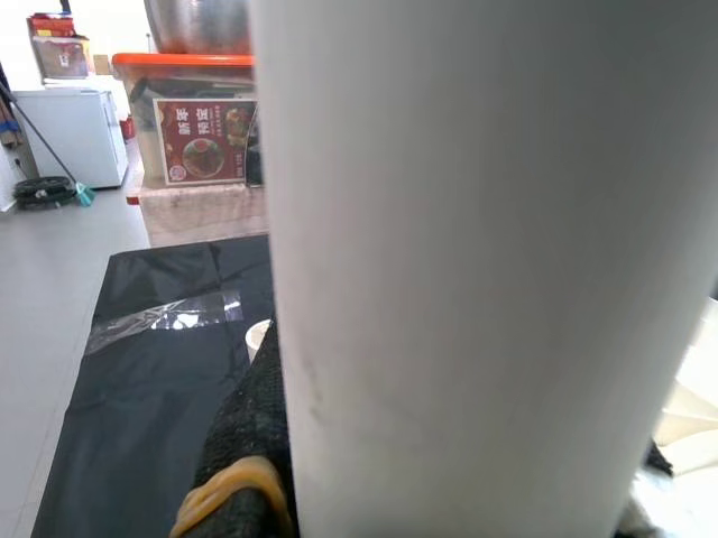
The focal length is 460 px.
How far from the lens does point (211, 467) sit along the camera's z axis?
69 millimetres

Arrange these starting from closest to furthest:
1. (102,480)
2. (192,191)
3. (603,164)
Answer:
(603,164) < (102,480) < (192,191)

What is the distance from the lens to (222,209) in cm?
110.0

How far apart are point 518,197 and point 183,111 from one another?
111.9 cm

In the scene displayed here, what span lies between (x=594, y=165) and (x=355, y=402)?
3.9 centimetres

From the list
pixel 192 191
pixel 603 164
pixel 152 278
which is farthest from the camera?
pixel 192 191

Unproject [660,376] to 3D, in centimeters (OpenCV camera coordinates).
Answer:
(3.7, 1.4, 5.7)

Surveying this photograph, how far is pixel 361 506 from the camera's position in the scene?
6.4 cm

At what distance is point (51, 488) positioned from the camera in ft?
1.130

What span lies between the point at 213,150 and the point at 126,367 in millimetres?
730

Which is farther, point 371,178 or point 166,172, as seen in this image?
point 166,172

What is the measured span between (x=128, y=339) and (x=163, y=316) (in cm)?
5.3

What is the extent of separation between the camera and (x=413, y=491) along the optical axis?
2.43 inches

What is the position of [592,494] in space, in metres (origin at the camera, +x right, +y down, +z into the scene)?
(0.032, 0.032, 0.063)

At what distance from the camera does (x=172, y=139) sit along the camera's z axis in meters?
1.039

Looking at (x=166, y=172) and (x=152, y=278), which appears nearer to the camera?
(x=152, y=278)

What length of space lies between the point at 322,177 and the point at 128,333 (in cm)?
55.6

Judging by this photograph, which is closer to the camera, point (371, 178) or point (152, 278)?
point (371, 178)

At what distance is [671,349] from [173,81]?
1133 millimetres

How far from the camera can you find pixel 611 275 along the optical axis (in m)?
0.049

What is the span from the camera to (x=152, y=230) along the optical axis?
3.463ft

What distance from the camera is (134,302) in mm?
591

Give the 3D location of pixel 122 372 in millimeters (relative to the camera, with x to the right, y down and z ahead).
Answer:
(-248, 109, 464)
